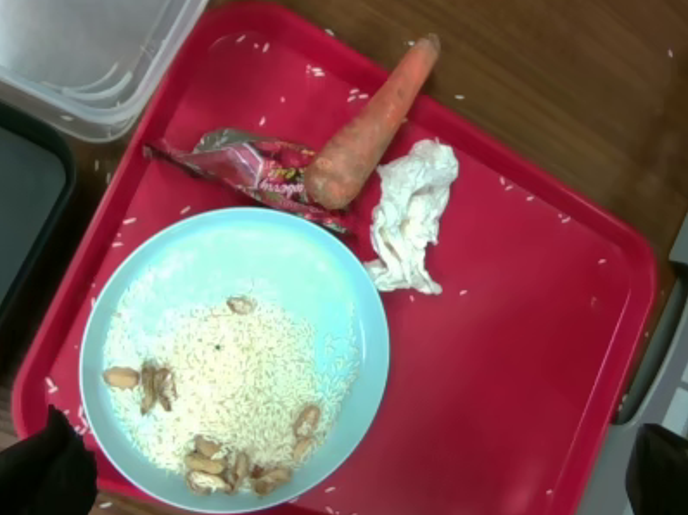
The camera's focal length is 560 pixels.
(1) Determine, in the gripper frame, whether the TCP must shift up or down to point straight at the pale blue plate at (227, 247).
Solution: down
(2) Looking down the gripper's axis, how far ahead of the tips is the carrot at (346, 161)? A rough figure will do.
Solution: 26 cm
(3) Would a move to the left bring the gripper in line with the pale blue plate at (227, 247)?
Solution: yes
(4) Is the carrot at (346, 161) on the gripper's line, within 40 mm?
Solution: yes
